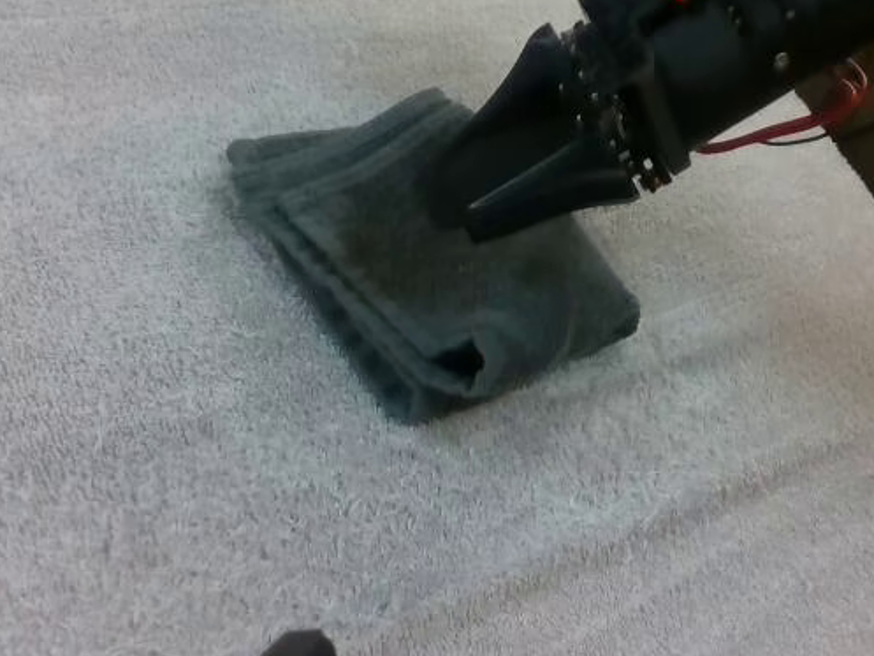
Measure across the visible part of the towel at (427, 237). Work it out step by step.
True span: about 12.5 cm
Endpoints: (351, 129), (528, 381)
Apparent span = sqrt((528 - 351)^2 + (381 - 129)^2) = 308 px
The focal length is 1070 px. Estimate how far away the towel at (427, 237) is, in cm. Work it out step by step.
Distance = focal length * true span / apparent span = 1070 * 12.5 / 308 = 43.4 cm
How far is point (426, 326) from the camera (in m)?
0.398
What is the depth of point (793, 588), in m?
0.424
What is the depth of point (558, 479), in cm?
39.3
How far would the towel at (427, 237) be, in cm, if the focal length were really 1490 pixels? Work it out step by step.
Distance = focal length * true span / apparent span = 1490 * 12.5 / 308 = 60.5 cm
